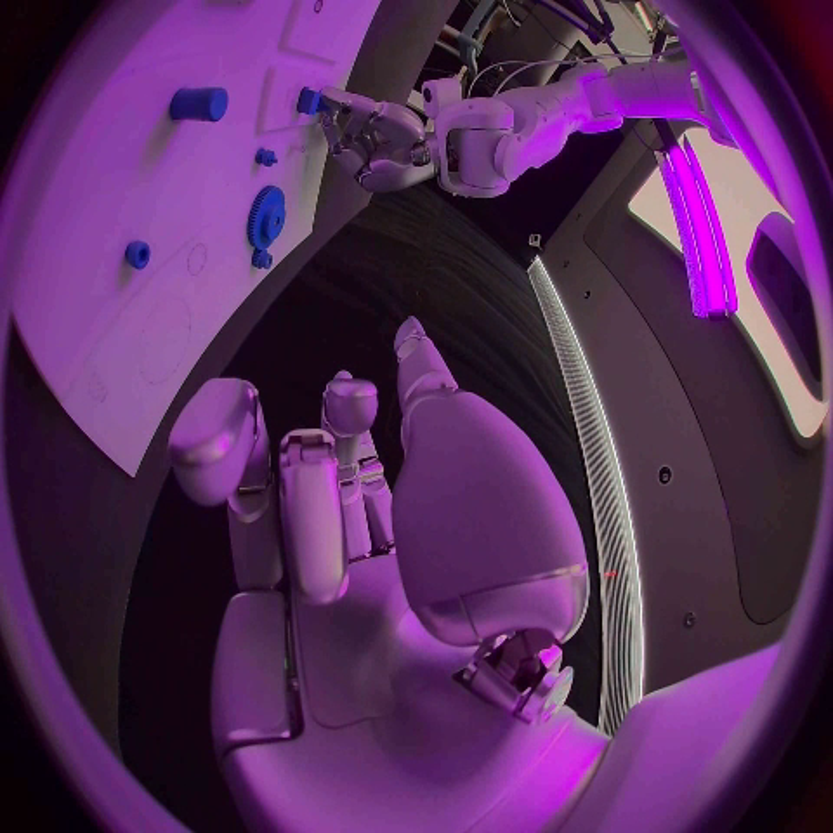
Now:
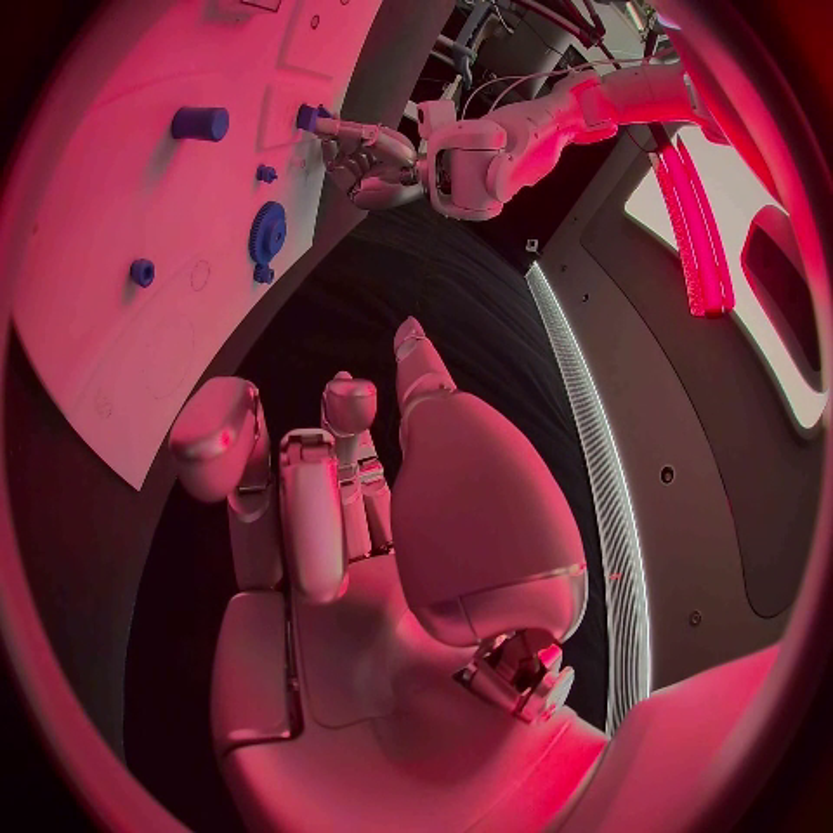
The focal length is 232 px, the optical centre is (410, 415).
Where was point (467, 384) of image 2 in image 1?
[467, 378]
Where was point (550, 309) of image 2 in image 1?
[552, 305]
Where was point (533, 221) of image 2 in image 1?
[536, 216]
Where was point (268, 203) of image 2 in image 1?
[267, 188]
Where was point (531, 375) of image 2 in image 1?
[531, 370]
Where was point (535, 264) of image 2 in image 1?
[537, 259]
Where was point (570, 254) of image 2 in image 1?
[573, 250]
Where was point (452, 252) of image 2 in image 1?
[454, 244]
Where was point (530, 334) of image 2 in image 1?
[531, 329]
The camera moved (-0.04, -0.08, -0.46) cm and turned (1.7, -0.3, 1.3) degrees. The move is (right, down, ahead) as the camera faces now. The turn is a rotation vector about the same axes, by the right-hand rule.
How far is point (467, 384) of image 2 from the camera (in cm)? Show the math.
Match in image 1: (467, 378)
Lens distortion: small
Corrected for the turn = (467, 378) rotated by (-1.7, 0.3, -1.3) degrees = (467, 384)
Shift in x = 467 - 467 = 0 px, too small to triangulate
Depth: about 106.2 cm
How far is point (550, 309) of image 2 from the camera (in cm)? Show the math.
Match in image 1: (552, 305)
Lens distortion: too large to triangulate
Depth: about 210.4 cm
